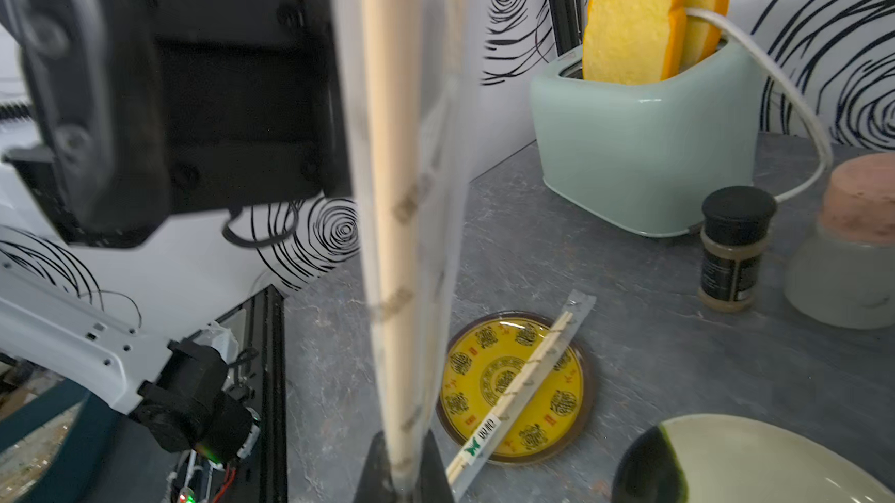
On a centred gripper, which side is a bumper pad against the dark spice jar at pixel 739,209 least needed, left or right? Left.
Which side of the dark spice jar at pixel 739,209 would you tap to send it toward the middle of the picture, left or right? Right.
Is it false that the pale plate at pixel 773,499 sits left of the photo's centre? Yes.
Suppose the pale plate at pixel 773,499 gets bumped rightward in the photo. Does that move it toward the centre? No.
